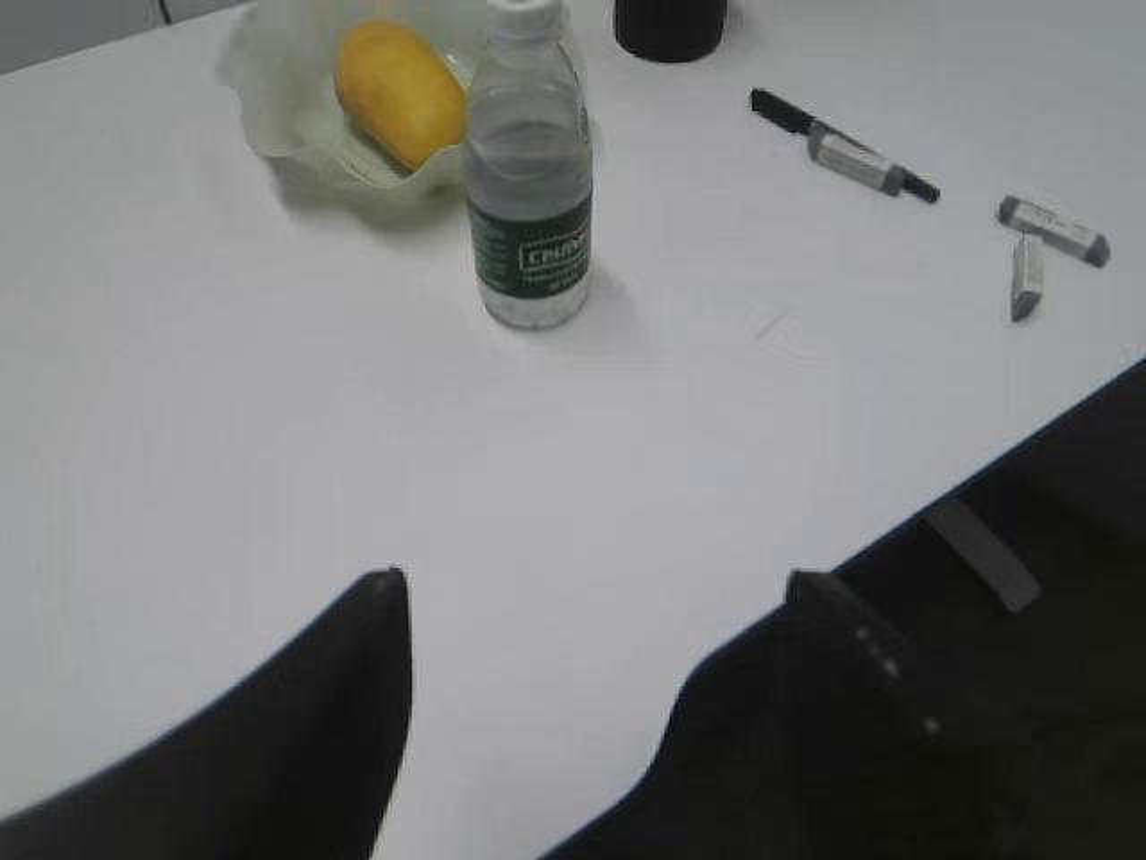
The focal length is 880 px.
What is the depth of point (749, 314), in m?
0.475
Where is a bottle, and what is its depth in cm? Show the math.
Position in the image: (527, 124)
Opposite edges: (466, 164), (591, 164)
Size in pixels = 591 - 466 = 125 px
True size ≈ 5.7 cm
Distance = focal length × true size / size in pixels = 880 × 5.7 / 125 = 40.1 cm
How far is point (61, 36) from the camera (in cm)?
59.6
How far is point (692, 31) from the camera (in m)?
0.597
